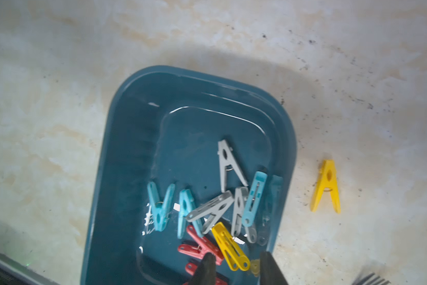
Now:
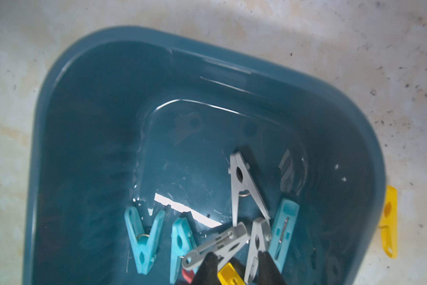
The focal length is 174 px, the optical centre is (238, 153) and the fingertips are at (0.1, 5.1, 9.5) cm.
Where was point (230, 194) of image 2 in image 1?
[219, 169]
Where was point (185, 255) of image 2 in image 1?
[188, 213]
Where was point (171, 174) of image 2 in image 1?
[179, 158]
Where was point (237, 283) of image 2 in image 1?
[226, 234]
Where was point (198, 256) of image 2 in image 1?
[197, 213]
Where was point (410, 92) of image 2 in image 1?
[339, 95]
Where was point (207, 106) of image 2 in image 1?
[203, 110]
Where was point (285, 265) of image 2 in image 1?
[256, 214]
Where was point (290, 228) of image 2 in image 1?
[260, 190]
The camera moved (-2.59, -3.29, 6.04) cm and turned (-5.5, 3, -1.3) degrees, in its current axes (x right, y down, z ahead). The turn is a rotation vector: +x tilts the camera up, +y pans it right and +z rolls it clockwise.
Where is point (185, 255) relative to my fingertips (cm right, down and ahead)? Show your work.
In image 1: (188, 213)
Lens distortion: small
Without the rotation = (188, 213) rotated by (5.5, -3, 1.3) degrees = (178, 194)
Shift in y = 194 - 255 = -61 px
Pixels from centre = 194 - 153 = 41 px
Depth = (focal length · move down - pixels from centre · move ahead) / shift = (174 · (-3.29) - 41 · 6.04) / (-61) = (-572.46 - 247.64) / (-61) = -820.1 / (-61) = 13.4 cm
Right of the camera ≈ -4.1 cm
Down from the camera ≈ 7.4 cm
Offset = (right, down, depth) - fingertips = (-4.1, 7.4, 13.4) - (0.1, 5.1, 9.5) = (-4.2, 2.3, 3.9) cm
Is that point where the fingertips would close? no
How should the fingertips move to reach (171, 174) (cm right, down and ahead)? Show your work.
In image 1: (179, 158)
Lens distortion: small
Without the rotation = (179, 158) rotated by (5.5, -3, 1.3) degrees = (169, 140)
Shift in y = 140 - 174 = -34 px
Pixels from centre = 140 - 153 = -13 px
Depth = (focal length · move down - pixels from centre · move ahead) / shift = (174 · (-3.29) - (-13) · 6.04) / (-34) = (-572.46 - (-78.52)) / (-34) = -493.94 / (-34) = 14.5 cm
Right of the camera = (x - centre x) · depth / focal length = (171 - 238) · 14.5 / 174 = -5.6 cm
Down from the camera = (y - centre y) · depth / focal length = (174 - 153) · 14.5 / 174 = 1.8 cm
Offset = (right, down, depth) - fingertips = (-5.6, 1.8, 14.5) - (0.1, 5.1, 9.5) = (-5.7, -3.3, 5.0) cm
Is that point where the fingertips would close? no
